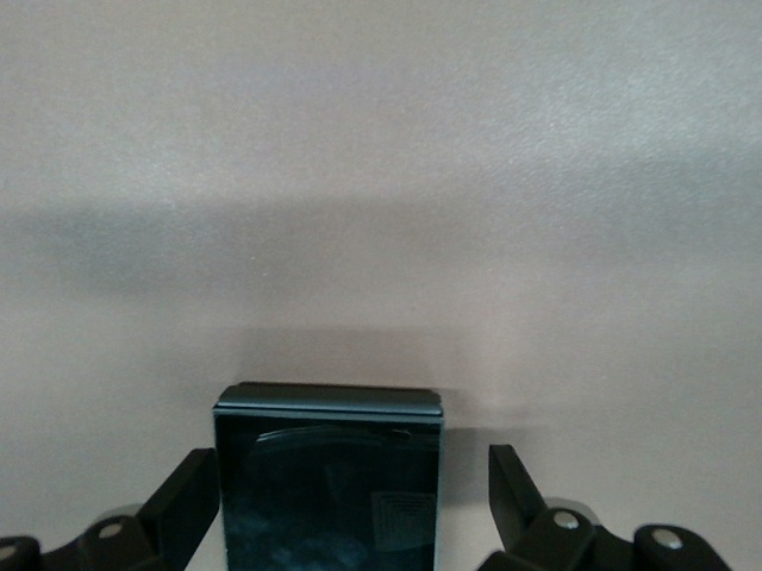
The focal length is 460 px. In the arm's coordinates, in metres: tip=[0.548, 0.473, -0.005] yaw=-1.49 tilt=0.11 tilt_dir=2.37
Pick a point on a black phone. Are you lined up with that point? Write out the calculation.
Black phone: pixel (330, 488)
Going straight down, the gripper lands at: (353, 454)
Offset right in the image ≈ -0.005 m
Offset up in the image ≈ -0.001 m
Image right, in the arm's axes = (cos(yaw), sin(yaw)) = (cos(-1.49), sin(-1.49)) = (0.081, -0.997)
Image up, in the arm's axes = (-sin(yaw), cos(yaw)) = (0.997, 0.081)
Move = offset right × image right + offset up × image up = -0.005 × (0.081, -0.997) + (-0.001) × (0.997, 0.081) = (-0.001, 0.005) m
Target = tip + move = (0.548, 0.473) + (-0.001, 0.005) = (0.547, 0.478) m
Length of the move = √((-0.001)² + 0.005²) = 0.005 m
Lined up (within 0.02 m)? 0.005 < 0.02, so yes
